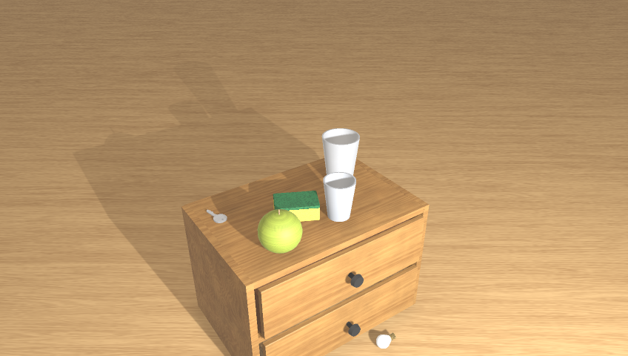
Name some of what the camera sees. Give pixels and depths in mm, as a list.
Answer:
- cup (340, 153): 1070 mm
- sponge (299, 204): 996 mm
- key (218, 216): 1016 mm
- bulb (384, 340): 1073 mm

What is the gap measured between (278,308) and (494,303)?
59.3 cm

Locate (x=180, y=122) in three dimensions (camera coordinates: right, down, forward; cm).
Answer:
(-57.5, -24.0, 212.5)

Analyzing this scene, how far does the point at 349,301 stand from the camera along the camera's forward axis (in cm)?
102.6

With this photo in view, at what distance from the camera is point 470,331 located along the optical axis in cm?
112.9

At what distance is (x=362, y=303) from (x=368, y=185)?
0.26 m

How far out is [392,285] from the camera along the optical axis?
42.90 inches

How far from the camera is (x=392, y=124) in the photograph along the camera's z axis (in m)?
2.10

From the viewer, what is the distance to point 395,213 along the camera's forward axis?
103.1 centimetres

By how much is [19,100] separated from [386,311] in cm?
209.1

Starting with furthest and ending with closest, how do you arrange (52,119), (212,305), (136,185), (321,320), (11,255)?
(52,119)
(136,185)
(11,255)
(212,305)
(321,320)

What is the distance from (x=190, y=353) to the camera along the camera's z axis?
1.08 metres

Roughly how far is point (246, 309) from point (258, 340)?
0.08 metres

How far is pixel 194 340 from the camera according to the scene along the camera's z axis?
1111 millimetres

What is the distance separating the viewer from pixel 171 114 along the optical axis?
219.4 centimetres

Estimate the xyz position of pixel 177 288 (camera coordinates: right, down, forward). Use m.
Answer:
(-0.346, 0.280, 1.252)

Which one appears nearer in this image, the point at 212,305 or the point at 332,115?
the point at 212,305

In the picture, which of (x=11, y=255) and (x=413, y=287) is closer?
(x=413, y=287)
